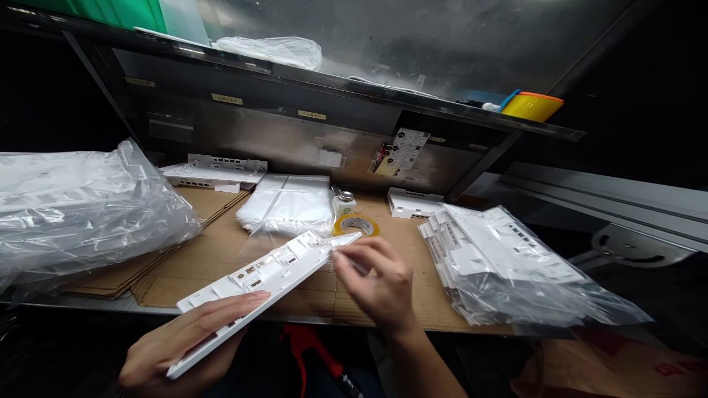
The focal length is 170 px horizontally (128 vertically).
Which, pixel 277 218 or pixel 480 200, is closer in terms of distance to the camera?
pixel 277 218

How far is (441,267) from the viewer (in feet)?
1.297

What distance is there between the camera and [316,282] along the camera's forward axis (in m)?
0.319

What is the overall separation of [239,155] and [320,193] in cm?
41.0

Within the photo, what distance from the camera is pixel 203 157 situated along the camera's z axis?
547 millimetres

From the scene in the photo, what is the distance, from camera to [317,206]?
45.7cm

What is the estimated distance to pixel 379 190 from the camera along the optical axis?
2.221ft

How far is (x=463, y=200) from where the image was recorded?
87.0cm

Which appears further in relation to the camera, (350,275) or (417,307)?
(417,307)

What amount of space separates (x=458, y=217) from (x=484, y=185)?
544mm

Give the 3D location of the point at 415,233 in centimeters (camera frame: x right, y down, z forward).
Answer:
(18.9, 12.8, 50.8)

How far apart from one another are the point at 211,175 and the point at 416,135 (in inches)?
23.67

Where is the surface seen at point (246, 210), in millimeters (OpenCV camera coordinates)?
(-242, 31, 398)

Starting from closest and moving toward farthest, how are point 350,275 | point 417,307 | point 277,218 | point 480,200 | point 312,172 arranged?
point 350,275 → point 417,307 → point 277,218 → point 312,172 → point 480,200

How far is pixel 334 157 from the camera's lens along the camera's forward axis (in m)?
0.559

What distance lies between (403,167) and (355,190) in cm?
21.0

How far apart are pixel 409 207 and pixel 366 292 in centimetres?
43.8

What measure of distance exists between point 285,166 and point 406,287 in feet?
1.889

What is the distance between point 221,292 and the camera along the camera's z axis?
25.0cm

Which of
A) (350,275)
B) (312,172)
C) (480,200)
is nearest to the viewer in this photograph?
(350,275)

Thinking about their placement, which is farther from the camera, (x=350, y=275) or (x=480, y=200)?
(x=480, y=200)

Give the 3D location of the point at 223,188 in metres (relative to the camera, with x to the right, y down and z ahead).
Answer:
(-0.363, -0.045, 0.489)

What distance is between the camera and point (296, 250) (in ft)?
1.079
